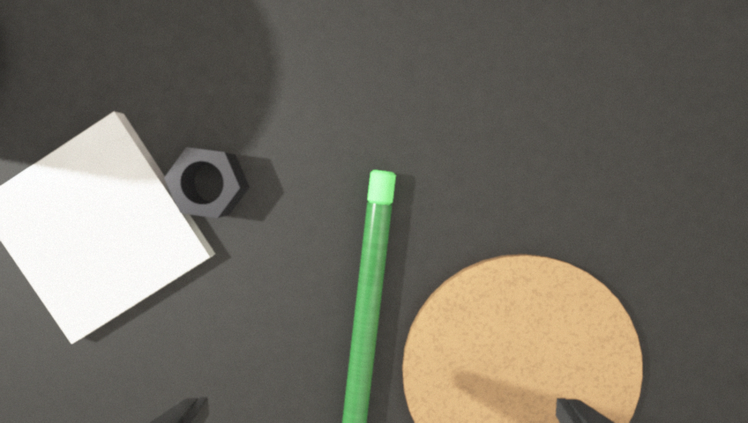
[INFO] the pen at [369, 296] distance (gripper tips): 6 cm
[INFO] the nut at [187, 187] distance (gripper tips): 11 cm
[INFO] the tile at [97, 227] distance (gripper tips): 14 cm
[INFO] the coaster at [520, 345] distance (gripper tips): 9 cm
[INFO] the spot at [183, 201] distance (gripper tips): 11 cm
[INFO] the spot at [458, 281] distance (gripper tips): 8 cm
